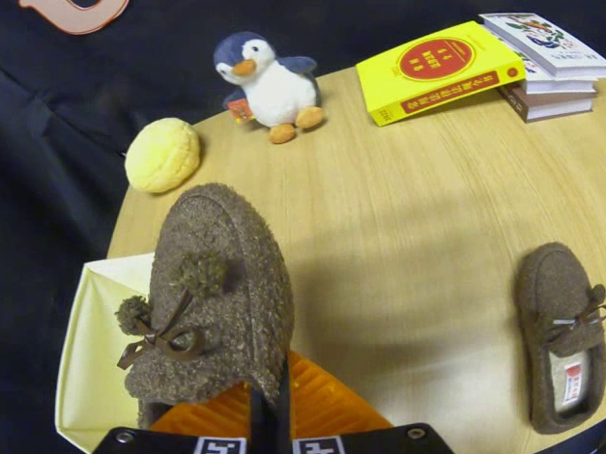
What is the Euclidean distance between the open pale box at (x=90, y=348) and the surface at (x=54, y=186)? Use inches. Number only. 31.6
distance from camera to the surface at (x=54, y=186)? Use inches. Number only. 30.8
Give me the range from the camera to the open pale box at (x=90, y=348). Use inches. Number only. 11.1
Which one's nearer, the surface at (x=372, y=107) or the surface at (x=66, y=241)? surface at (x=372, y=107)
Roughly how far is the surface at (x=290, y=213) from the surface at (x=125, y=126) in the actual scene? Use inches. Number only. 30.5
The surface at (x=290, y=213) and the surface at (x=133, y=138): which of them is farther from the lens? surface at (x=133, y=138)
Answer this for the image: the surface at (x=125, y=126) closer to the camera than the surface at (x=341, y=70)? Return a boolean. false
